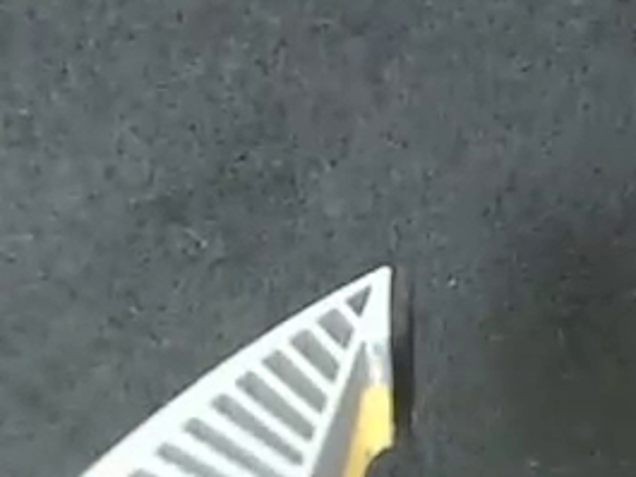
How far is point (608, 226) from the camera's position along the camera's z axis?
0.16 meters

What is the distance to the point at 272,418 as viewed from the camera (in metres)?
0.10

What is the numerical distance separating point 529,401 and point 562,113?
43 millimetres

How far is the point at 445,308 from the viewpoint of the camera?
16.1cm

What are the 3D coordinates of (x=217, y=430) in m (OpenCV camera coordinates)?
(-0.009, 0.017, 0.100)

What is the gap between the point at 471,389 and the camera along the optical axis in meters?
0.16

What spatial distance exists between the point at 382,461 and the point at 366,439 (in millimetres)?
54

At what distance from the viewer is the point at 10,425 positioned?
169mm

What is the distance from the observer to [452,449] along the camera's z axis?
0.16 metres

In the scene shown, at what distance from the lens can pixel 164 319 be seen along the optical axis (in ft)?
0.54

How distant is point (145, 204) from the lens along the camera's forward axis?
0.537ft

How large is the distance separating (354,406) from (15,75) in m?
0.08

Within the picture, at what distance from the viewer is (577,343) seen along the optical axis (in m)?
0.16

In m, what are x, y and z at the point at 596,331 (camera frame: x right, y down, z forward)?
(0.041, 0.014, 0.159)

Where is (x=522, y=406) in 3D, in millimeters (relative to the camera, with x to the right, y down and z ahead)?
(30, 25, 161)

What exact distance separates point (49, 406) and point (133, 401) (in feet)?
0.04

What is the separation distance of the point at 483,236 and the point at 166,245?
0.152ft
